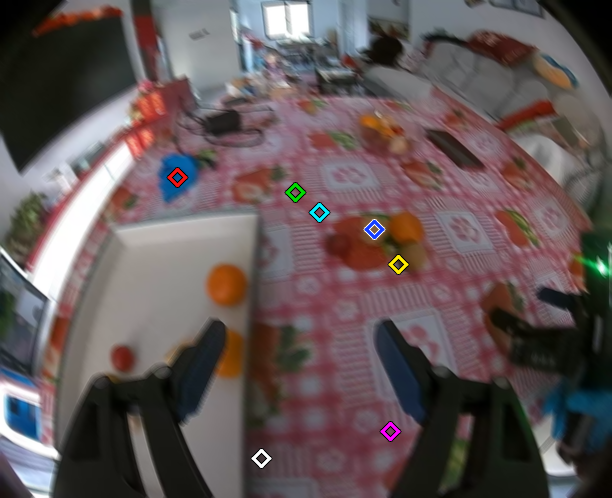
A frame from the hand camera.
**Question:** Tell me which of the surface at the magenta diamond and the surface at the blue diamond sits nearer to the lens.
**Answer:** surface at the magenta diamond

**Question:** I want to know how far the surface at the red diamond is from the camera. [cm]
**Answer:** 32.5

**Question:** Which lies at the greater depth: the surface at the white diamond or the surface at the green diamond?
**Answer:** surface at the green diamond

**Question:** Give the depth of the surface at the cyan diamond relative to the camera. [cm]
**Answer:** 26.6

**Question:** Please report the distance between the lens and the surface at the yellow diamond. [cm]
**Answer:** 21.7

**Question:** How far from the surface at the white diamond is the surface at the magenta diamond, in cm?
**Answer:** 9.6

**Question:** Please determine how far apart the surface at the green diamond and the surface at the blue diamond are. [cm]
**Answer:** 12.0

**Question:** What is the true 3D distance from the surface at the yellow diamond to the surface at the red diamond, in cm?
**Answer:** 34.2

